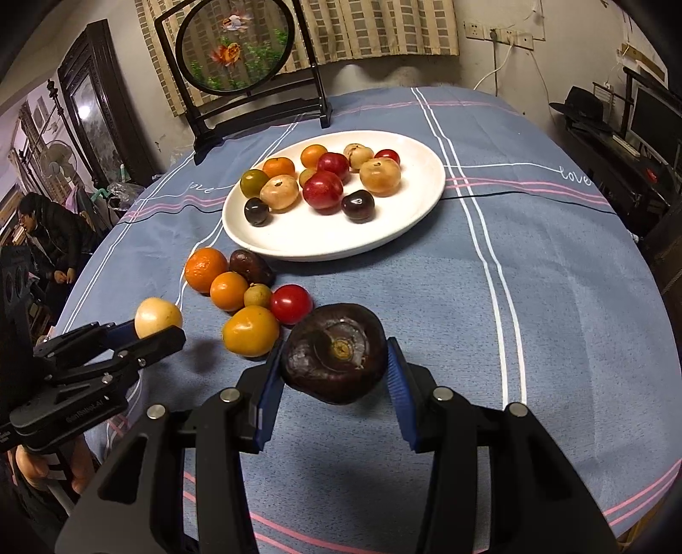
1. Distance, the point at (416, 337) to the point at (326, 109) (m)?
0.545 m
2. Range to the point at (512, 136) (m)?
0.312 m
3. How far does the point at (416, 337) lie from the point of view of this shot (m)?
0.173 m
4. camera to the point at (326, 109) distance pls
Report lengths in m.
0.506 m
